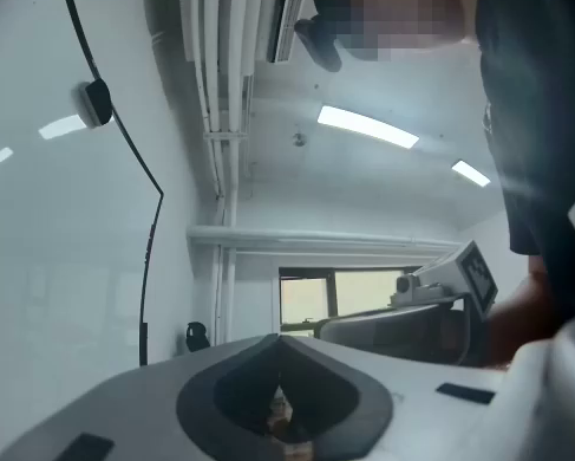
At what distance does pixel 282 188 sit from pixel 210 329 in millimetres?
2304

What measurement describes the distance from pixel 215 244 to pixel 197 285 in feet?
2.06

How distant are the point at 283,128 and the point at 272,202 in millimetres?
1084

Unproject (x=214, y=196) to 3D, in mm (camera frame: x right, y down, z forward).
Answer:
(-1104, -525, 2572)

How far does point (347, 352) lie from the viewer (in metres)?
0.07

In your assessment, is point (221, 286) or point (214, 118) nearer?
point (214, 118)

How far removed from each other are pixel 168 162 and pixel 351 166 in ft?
8.91

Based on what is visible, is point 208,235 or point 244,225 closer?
point 208,235

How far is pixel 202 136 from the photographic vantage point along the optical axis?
2215 mm

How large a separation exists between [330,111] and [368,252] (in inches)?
88.68

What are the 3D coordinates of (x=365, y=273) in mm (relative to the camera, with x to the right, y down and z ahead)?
(1440, 775, 3076)

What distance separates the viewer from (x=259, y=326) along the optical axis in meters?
2.11

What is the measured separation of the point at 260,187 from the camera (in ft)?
9.14

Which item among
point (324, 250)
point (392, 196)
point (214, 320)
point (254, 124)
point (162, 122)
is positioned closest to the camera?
point (162, 122)

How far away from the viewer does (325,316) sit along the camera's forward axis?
264.0cm

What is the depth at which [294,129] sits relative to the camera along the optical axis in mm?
2335

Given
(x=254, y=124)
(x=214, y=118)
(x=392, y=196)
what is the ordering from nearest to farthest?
(x=214, y=118) < (x=254, y=124) < (x=392, y=196)

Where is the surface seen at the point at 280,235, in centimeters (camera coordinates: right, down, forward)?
(-8.4, 6.3, 211.4)

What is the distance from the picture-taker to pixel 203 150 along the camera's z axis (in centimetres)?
234.7

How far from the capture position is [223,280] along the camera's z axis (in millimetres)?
2179

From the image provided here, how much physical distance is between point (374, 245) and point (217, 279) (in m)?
2.27

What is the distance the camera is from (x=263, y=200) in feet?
8.87
